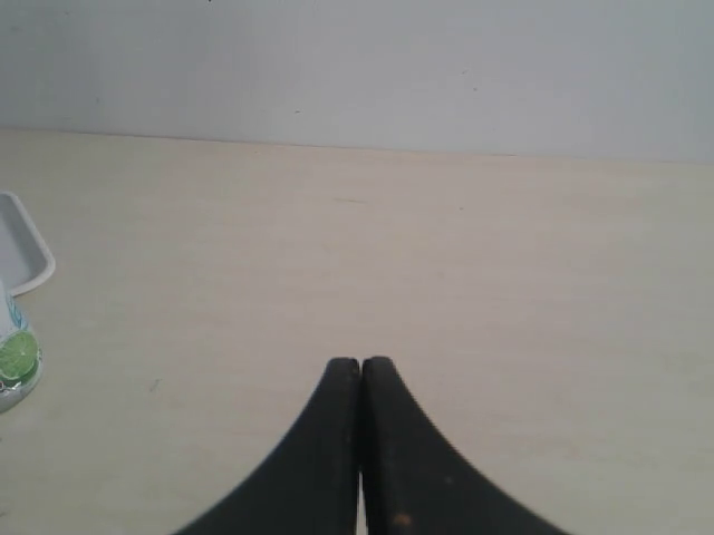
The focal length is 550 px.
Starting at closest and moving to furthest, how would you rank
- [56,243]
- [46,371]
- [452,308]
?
1. [46,371]
2. [452,308]
3. [56,243]

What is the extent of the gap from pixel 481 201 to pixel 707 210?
0.764 feet

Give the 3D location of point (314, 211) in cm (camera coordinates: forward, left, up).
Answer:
(55.3, 4.2, 3.6)

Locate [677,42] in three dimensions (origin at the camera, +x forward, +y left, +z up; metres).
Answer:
(0.588, -0.341, 0.216)

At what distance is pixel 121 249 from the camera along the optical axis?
485 millimetres

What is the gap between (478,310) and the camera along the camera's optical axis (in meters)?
0.428

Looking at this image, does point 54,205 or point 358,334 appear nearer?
point 358,334

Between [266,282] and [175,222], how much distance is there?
0.442 ft

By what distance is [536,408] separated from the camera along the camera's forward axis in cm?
34.9

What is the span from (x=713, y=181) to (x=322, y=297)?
49.0cm

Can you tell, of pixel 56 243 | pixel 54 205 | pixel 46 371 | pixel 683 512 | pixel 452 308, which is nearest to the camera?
pixel 683 512

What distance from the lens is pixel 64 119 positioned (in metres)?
0.699

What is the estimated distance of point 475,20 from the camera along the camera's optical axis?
23.25 inches

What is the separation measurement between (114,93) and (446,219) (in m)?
0.434

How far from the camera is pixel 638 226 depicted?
0.542 meters

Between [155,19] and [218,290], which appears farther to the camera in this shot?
[155,19]

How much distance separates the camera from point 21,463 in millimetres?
307

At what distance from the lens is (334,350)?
38.6 centimetres

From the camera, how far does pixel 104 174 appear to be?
0.605 meters

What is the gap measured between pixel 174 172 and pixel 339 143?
0.660 feet

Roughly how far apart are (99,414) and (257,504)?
1.026ft

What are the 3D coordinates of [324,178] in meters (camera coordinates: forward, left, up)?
(0.613, 0.035, 0.076)

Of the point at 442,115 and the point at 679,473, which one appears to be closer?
the point at 679,473
